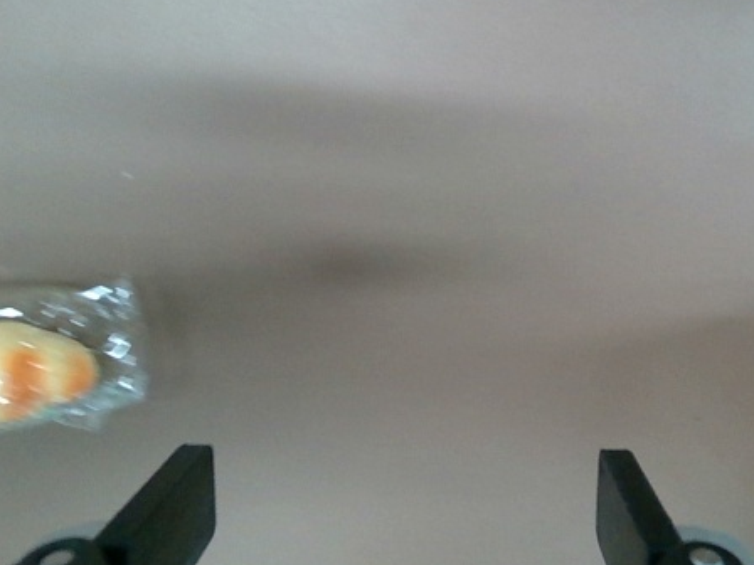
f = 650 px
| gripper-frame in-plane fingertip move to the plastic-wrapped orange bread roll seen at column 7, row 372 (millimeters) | left 241 / down 72 |
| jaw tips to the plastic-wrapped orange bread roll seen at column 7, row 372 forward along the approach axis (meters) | 0.202 |
